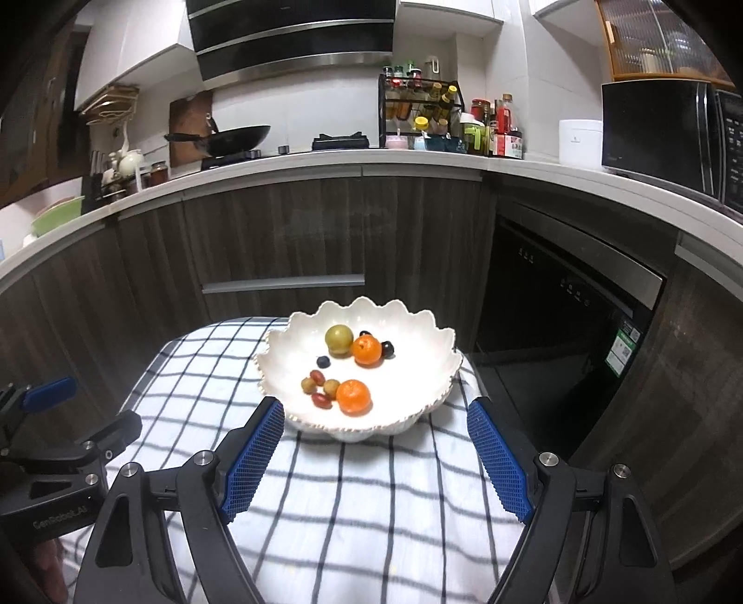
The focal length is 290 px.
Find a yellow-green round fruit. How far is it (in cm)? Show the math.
Pixel: (339, 338)
Endpoints: (339, 324), (339, 355)
Size in pixels = 355 - 324 = 31 px
Actual size ≈ 4.9 cm
Depth = focal length × actual size / size in pixels = 290 × 4.9 / 31 = 45.8 cm
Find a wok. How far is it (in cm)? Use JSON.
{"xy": [241, 139], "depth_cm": 82.2}
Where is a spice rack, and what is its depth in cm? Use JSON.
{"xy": [408, 88], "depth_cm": 85.4}
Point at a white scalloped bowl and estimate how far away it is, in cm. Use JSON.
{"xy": [411, 382], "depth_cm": 41.3}
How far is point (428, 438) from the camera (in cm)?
32.5
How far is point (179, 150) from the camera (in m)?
1.018
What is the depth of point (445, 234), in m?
0.844
